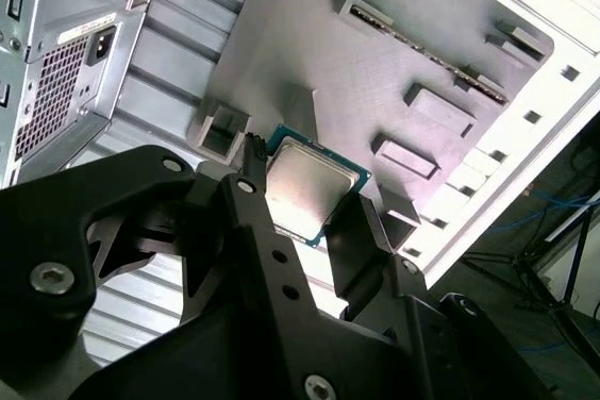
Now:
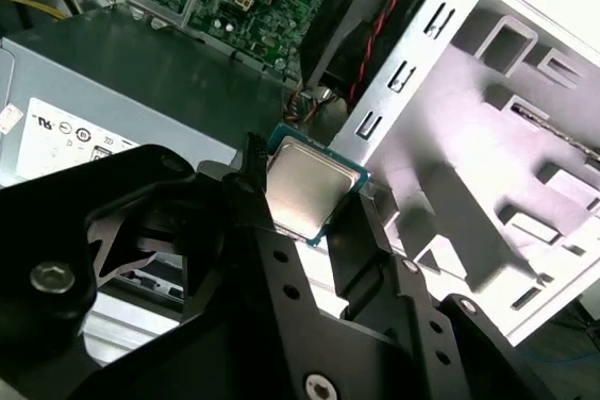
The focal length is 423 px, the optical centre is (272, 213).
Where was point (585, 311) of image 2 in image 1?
[548, 293]
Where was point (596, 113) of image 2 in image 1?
[456, 25]
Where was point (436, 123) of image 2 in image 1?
[286, 39]
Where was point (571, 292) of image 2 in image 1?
[468, 238]
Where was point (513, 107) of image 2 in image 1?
[354, 12]
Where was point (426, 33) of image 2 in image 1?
out of view
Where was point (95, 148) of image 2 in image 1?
out of view
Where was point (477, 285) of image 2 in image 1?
hidden
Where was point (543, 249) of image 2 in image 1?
[427, 187]
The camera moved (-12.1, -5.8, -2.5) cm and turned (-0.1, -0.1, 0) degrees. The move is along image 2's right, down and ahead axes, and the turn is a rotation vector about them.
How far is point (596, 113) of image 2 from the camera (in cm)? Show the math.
In image 1: (456, 25)
Lens distortion: small
Corrected for the turn = (456, 25) rotated by (0.1, 0.1, 0) degrees = (457, 24)
Disparity in x = 457 - 596 = -139 px
Pixels from centre = 457 - 272 = 185 px
Depth = (focal length * move right - pixels from centre * move ahead) / disparity = (423 * (-12.1) - 185 * (-2.5)) / (-139) = (-5118.3 - (-462.5)) / (-139) = -4655.8 / (-139) = 33.5 cm
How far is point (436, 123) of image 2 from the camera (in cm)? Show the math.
In image 1: (286, 39)
Lens distortion: small
Corrected for the turn = (286, 39) rotated by (0.1, 0.1, 0) degrees = (287, 38)
Disparity in x = 287 - 436 = -149 px
Pixels from centre = 287 - 272 = 15 px
Depth = (focal length * move right - pixels from centre * move ahead) / disparity = (423 * (-12.1) - 15 * (-2.5)) / (-149) = (-5118.3 - (-37.5)) / (-149) = -5080.8 / (-149) = 34.1 cm
